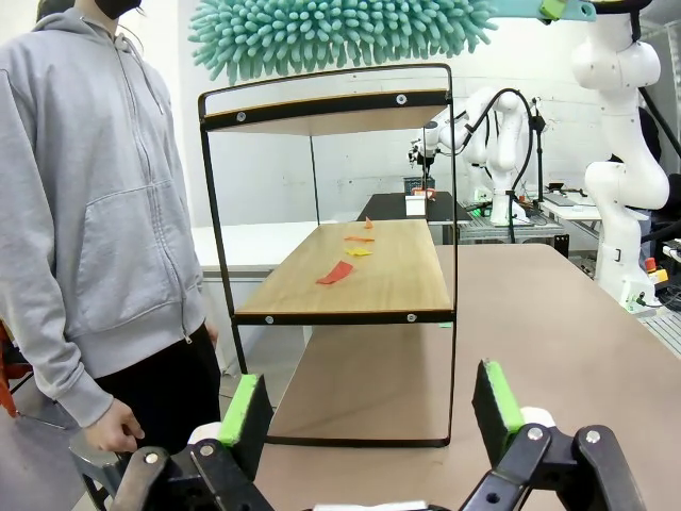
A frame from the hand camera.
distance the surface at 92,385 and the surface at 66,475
1.432 metres.
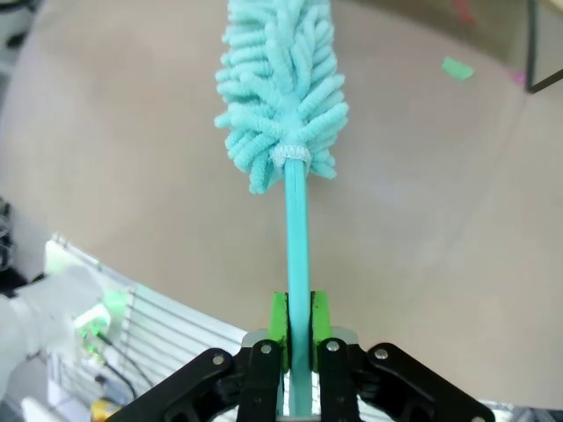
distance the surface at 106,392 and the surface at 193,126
0.621 metres.
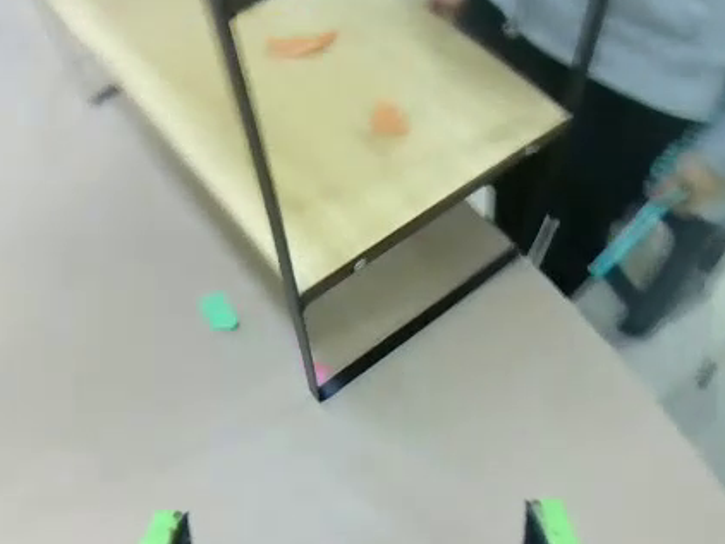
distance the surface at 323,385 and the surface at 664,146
0.491 metres.
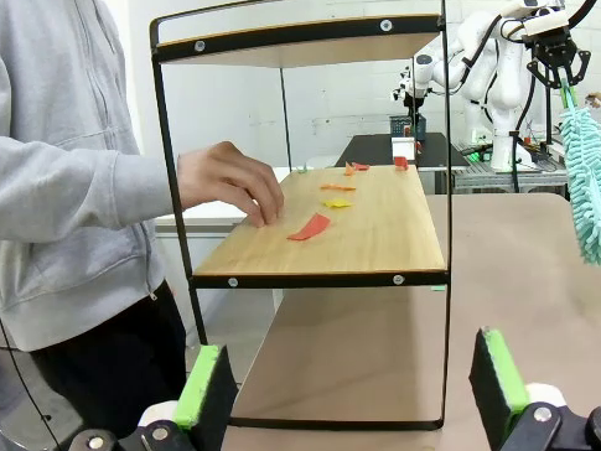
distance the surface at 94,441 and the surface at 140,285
0.585 metres.
